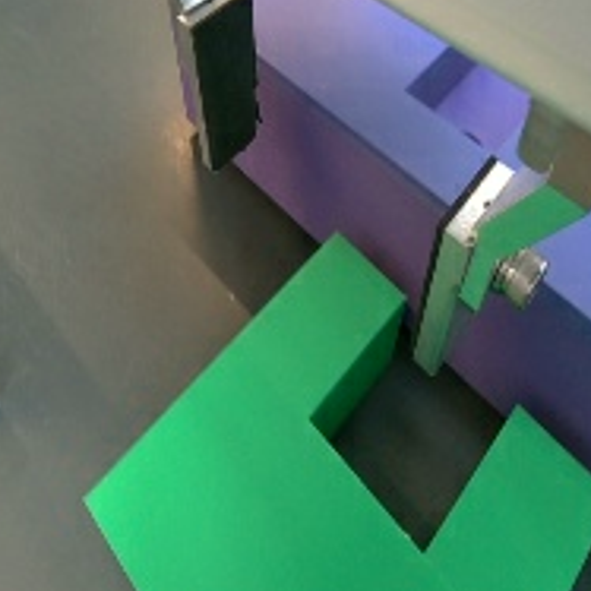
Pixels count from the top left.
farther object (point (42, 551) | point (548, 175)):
Point (42, 551)
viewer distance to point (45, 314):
7.4 inches
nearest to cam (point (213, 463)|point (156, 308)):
Point (213, 463)
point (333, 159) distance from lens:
6.7 inches
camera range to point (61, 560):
5.8 inches
